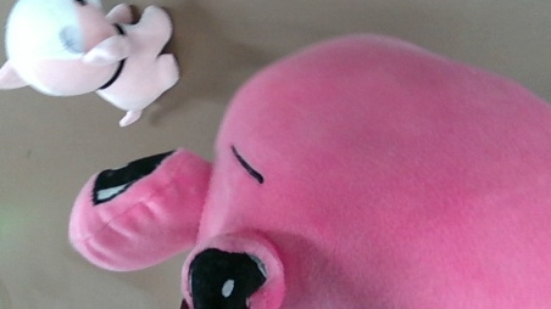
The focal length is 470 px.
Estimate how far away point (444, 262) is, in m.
0.177
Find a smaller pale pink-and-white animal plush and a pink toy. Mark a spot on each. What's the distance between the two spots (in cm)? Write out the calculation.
Smaller pale pink-and-white animal plush: at (66, 46), depth ≈ 41.9 cm
Pink toy: at (416, 225), depth ≈ 18.1 cm
Offset across the image ≈ 25.7 cm
Depth offset = 41.9 - 18.1 = 23.8 cm
Total distance = √(offset across the image² + depth offset²) = √(25.7² + 23.8²) = 35.0 cm
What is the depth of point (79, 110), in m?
0.661
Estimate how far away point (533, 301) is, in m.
0.174
